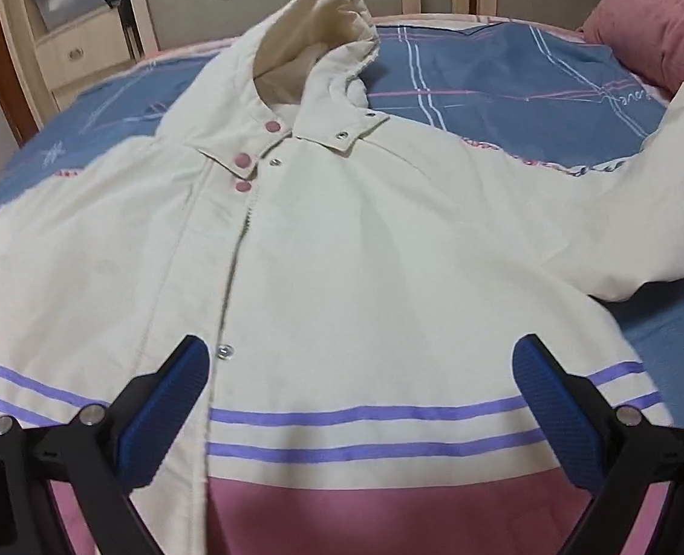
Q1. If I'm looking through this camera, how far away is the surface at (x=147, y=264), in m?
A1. 0.256 meters

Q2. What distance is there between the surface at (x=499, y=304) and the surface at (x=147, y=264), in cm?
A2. 24.4 centimeters

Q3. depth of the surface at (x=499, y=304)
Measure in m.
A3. 0.200 meters

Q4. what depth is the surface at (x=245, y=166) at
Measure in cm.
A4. 33.8 centimeters

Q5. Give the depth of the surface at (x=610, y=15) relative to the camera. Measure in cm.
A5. 52.5 centimeters

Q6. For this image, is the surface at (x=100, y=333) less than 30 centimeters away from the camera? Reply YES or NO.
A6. YES

